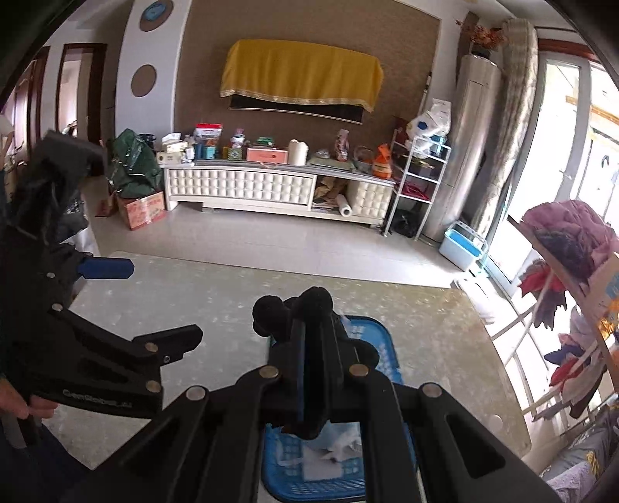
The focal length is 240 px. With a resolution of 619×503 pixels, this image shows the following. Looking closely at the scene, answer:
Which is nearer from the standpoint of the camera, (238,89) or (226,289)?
(226,289)

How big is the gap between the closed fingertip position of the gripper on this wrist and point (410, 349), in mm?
438

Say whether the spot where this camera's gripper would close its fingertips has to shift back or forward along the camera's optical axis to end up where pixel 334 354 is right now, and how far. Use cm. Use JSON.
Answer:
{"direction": "back", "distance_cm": 4.0}

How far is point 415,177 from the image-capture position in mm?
1679

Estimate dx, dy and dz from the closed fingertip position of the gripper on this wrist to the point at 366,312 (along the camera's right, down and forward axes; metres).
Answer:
(0.131, 0.079, 0.418)

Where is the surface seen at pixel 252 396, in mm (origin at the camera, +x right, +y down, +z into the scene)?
(-18, 41, 64)

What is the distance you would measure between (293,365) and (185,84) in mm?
2240

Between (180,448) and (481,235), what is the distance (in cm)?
219.9

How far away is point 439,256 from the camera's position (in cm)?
175.5

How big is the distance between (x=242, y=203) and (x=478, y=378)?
1714 millimetres

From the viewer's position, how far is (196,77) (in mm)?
1320

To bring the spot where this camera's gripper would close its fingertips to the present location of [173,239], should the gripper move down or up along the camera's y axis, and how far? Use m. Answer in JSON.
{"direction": "up", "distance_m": 0.200}

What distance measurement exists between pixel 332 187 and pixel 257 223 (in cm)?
69.7

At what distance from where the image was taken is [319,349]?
96 millimetres

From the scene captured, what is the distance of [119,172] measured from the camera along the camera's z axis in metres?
1.267

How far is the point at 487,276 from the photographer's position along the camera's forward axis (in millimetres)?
1628

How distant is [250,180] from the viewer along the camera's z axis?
1.575 metres

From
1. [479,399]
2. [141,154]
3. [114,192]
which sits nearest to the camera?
[479,399]

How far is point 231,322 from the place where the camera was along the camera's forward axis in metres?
0.462

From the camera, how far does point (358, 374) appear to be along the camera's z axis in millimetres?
75

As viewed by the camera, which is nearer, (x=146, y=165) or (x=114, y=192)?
(x=146, y=165)

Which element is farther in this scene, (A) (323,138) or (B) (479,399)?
(A) (323,138)

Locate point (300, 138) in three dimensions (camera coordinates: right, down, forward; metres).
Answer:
(-0.088, -0.998, 1.696)

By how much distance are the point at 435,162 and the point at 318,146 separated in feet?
3.054

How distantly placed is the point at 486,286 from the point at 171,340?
2031 mm

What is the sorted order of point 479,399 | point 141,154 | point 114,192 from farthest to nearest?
1. point 114,192
2. point 141,154
3. point 479,399

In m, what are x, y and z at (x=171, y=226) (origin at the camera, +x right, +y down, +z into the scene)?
(-0.994, -0.266, 1.466)
